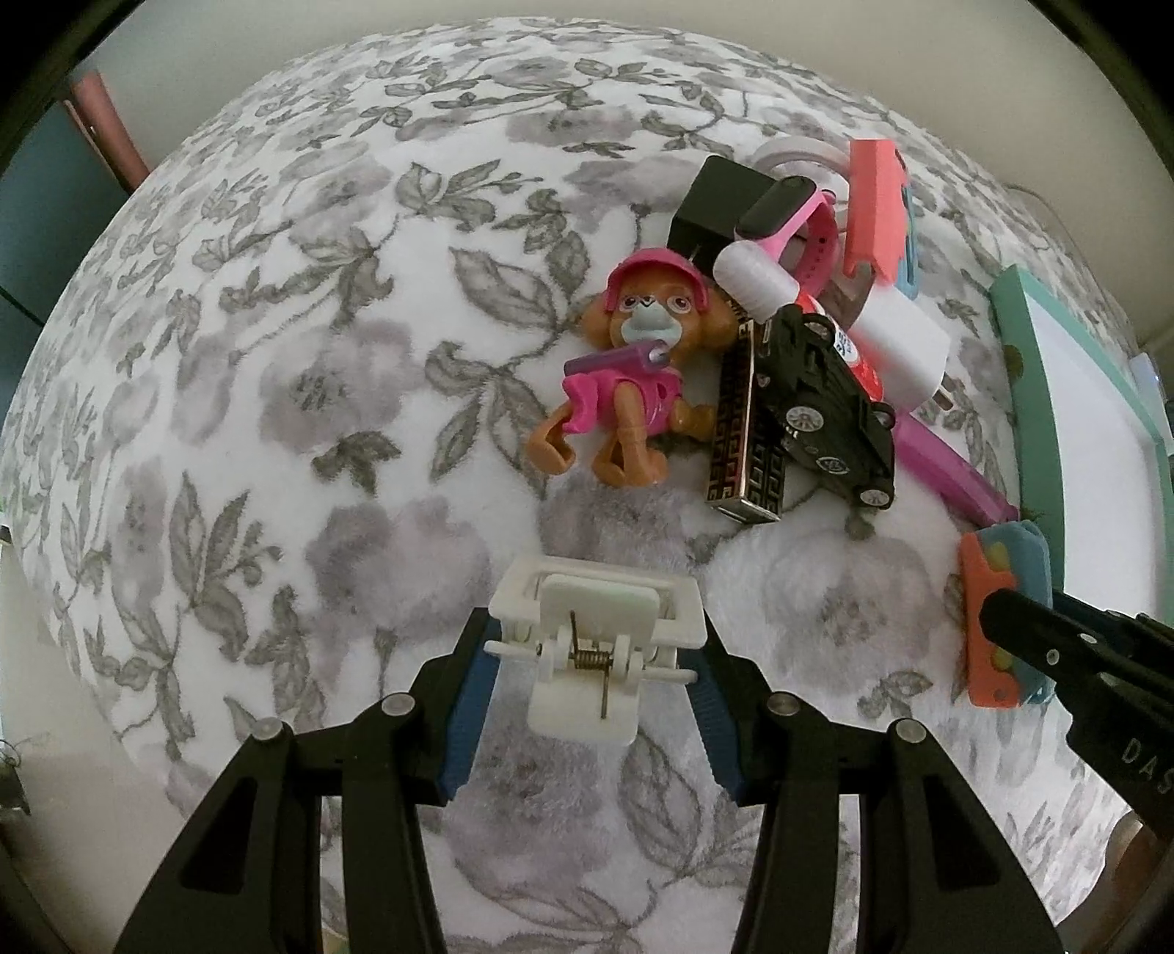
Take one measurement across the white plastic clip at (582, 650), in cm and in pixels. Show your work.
Real span ≈ 3.8 cm
Endpoints: (501, 639), (675, 664)
Span in pixels = √((675 - 501)² + (664 - 639)²) = 176 px
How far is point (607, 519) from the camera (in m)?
0.138
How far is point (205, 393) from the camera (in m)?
0.149
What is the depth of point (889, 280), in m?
0.128
